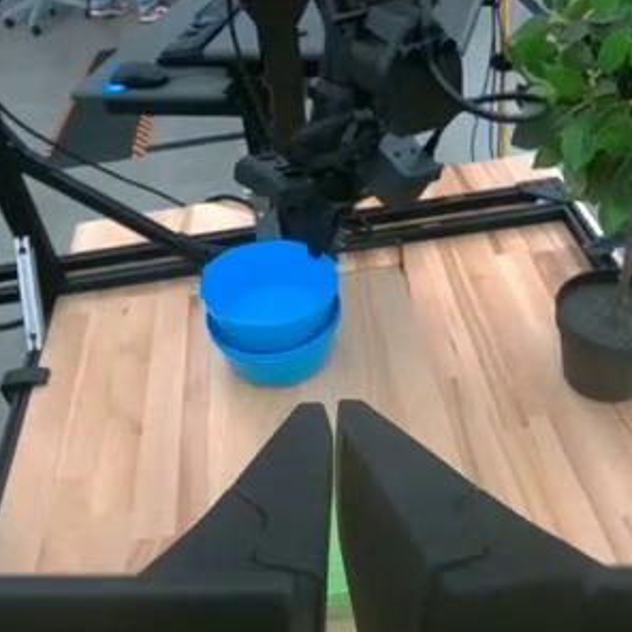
At a 8.8 cm opening, is the bright blue round plastic bowl near (270, 289) too wide for the gripper fingers?
Answer: Yes.
which direction does the dark pot near (618, 349) need to be dragged to reach the bright blue round plastic bowl near (270, 289), right or left?
Answer: left
